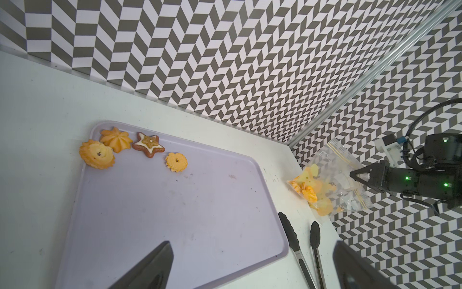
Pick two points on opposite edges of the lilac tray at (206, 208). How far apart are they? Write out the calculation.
Actual size ≈ 41.9 cm
Opposite edges: (75, 202), (287, 251)
Size in the image = sqrt((287 - 75)^2 + (251 - 202)^2) = 218 px
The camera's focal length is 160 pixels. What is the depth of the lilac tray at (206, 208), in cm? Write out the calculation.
Depth = focal length * actual size / size in the image = 160 * 41.9 / 218 = 30.8 cm
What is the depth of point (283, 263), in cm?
38.0
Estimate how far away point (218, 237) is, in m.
0.308
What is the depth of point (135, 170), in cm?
27.6
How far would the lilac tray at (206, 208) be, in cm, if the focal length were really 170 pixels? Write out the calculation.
Depth = focal length * actual size / size in the image = 170 * 41.9 / 218 = 32.7 cm
